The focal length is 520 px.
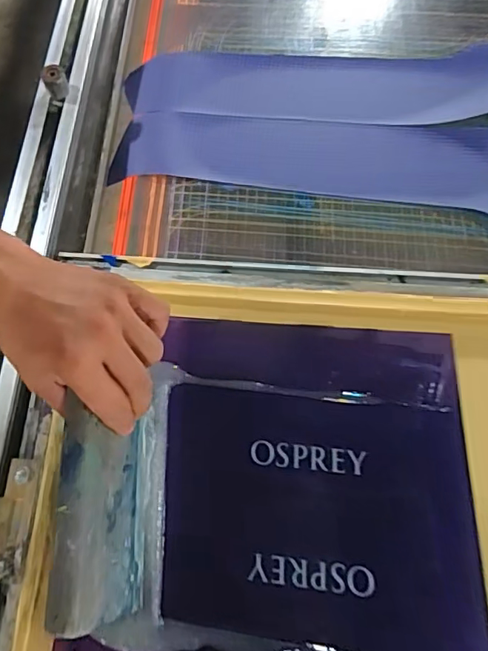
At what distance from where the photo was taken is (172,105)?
56.3 centimetres

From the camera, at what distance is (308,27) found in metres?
0.61

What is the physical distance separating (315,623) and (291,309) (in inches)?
9.43

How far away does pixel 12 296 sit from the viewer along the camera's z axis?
0.31 m

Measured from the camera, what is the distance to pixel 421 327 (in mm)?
492

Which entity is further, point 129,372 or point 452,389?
point 452,389

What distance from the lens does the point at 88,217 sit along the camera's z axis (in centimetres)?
52.0

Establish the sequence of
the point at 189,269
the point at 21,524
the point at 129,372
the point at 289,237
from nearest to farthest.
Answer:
the point at 129,372, the point at 21,524, the point at 189,269, the point at 289,237

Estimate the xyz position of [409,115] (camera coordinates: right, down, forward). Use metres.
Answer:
(0.187, -0.238, 0.579)

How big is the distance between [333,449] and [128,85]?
0.48 meters

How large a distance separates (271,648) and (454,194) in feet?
1.45

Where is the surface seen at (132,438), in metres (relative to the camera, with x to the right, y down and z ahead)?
(-0.082, 0.080, 0.389)

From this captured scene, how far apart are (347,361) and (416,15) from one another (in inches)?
18.27

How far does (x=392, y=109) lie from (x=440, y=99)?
5.5 centimetres

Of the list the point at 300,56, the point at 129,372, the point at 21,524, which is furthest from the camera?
the point at 300,56

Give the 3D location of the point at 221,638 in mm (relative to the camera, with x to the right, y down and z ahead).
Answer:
(-20, 226, 428)

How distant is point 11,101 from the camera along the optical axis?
4.871 ft

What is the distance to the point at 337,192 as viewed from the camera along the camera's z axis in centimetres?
54.8

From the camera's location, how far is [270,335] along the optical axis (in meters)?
0.49

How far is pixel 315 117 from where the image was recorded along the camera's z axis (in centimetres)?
57.2

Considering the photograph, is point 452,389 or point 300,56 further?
point 300,56

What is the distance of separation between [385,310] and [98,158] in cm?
33.5

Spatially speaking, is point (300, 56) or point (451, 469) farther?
point (300, 56)
